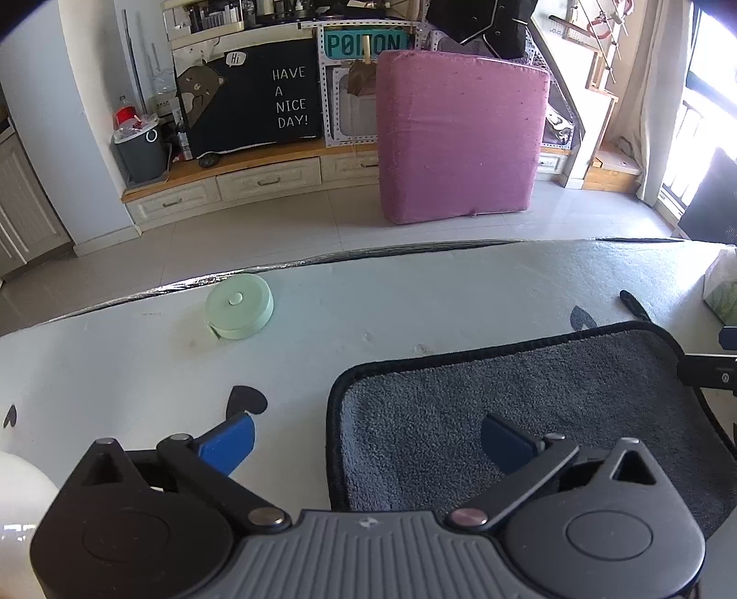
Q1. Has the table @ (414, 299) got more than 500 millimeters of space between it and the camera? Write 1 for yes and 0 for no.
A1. 0

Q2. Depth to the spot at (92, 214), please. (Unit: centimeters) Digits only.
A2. 125.3

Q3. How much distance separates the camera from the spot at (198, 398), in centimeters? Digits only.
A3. 20.2

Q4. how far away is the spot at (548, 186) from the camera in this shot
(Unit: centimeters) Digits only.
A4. 171.6

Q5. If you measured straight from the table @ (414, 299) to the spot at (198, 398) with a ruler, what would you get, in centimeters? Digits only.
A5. 16.5

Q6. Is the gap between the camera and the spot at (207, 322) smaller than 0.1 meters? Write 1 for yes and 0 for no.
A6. 0

